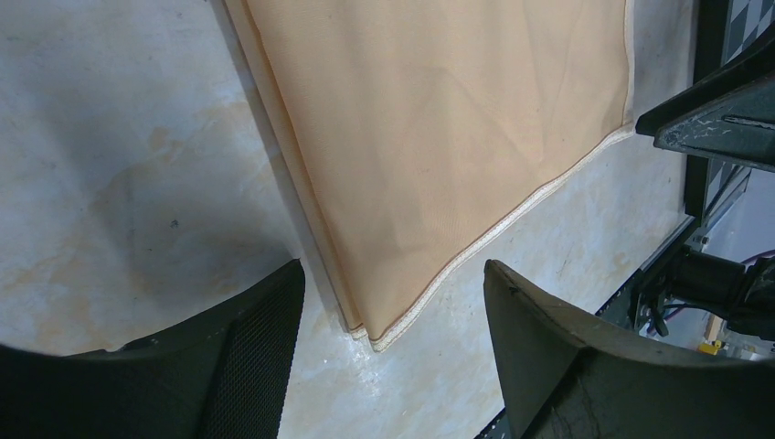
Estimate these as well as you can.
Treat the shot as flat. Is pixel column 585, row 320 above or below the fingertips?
Below
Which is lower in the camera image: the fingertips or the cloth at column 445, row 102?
The fingertips
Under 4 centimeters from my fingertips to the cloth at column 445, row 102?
No
